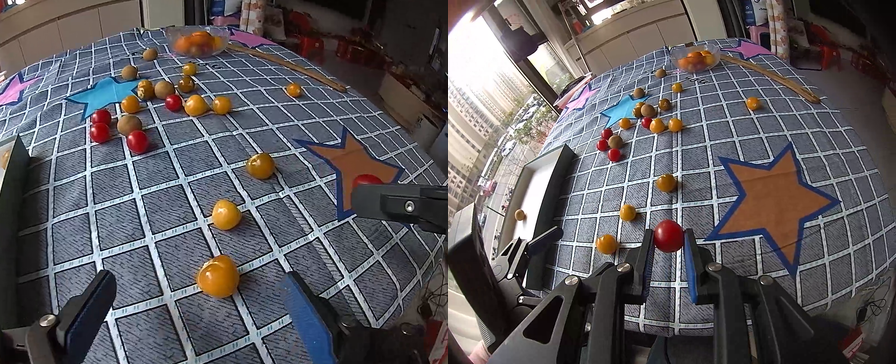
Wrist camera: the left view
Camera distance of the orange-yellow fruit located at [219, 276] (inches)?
It's 4.6 in away.
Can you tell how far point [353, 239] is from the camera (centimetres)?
Somewhere near 16.2 cm.
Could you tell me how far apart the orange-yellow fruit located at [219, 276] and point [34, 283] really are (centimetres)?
Straight line: 13.3 cm.
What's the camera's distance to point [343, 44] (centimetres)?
Roughly 260.4 cm from the viewpoint.
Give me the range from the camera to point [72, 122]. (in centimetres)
I'd estimate 23.7 cm.
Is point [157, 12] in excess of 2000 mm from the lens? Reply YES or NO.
NO.
